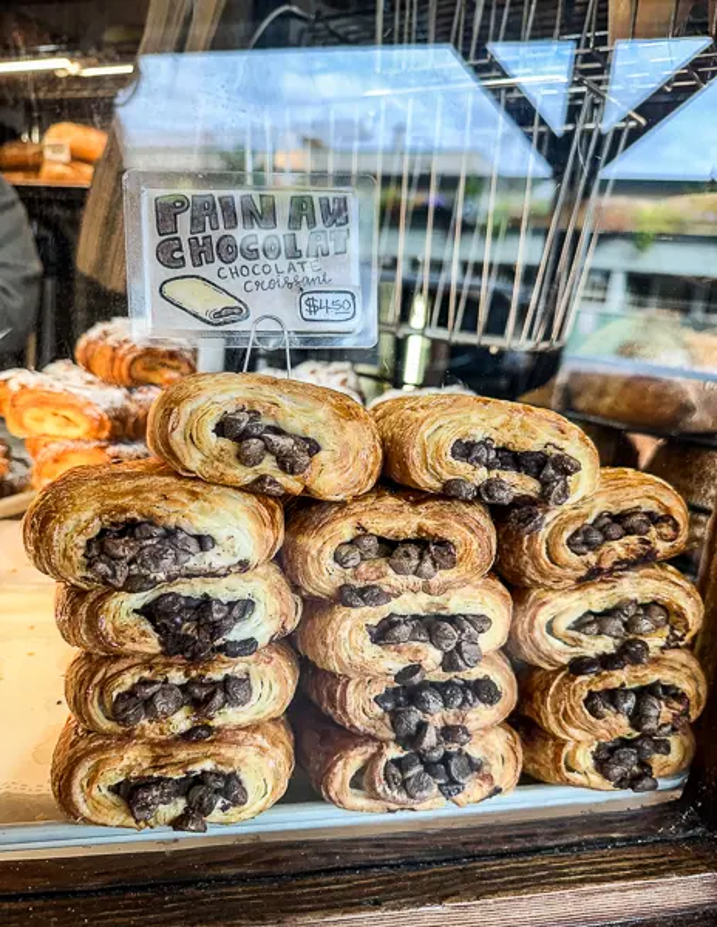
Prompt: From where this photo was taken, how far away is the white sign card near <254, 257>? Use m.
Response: 0.469 metres

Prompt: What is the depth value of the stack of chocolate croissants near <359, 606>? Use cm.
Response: 45.3 centimetres

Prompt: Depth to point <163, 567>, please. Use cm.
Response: 42.2 centimetres

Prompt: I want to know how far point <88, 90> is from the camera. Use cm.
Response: 52.9 centimetres

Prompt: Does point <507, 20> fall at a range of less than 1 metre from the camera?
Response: Yes

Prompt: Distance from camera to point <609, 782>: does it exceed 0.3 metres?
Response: Yes

